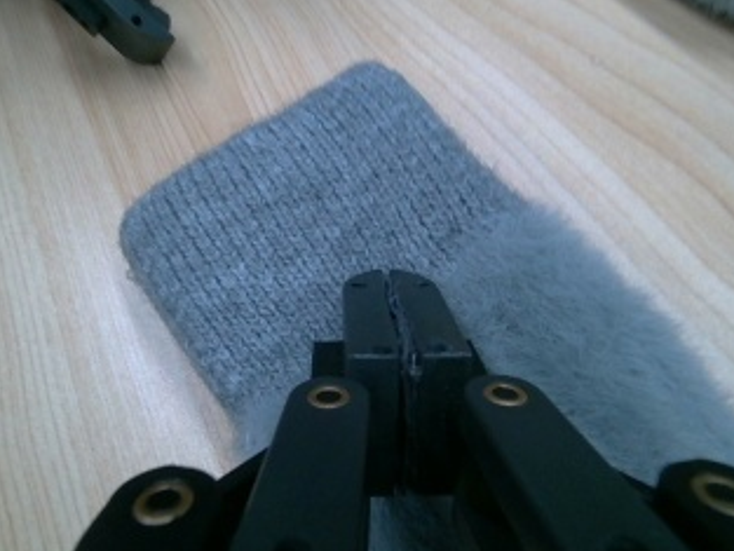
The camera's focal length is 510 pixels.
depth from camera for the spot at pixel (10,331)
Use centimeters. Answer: Around 13.5 cm.
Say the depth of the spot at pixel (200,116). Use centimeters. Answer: The camera is 16.3 cm from the spot at pixel (200,116).
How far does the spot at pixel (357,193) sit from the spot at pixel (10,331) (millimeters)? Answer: Straight line: 103 mm.
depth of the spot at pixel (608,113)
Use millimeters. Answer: Depth: 155 mm.
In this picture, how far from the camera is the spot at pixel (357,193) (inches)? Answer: It's 5.0 in away.
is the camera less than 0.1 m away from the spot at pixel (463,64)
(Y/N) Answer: N.
